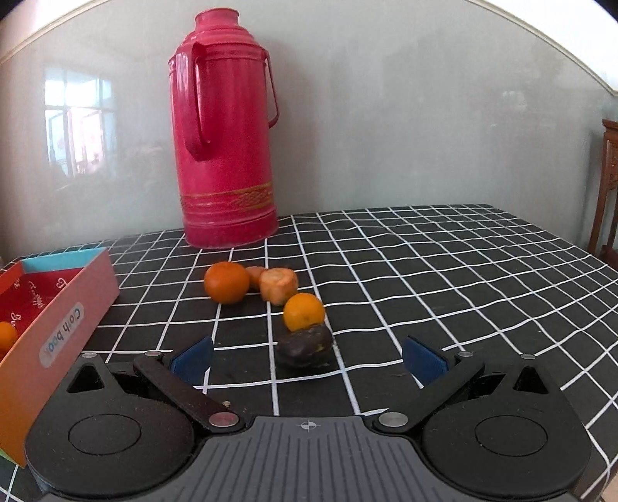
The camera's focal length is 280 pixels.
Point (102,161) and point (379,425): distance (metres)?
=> ~0.585 m
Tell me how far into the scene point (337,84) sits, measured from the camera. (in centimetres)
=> The depth is 43.6 cm.
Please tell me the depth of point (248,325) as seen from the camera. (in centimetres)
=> 22.4 cm.
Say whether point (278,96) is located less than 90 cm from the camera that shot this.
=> Yes.
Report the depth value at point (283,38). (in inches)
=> 15.2 in.
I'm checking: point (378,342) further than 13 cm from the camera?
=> Yes.
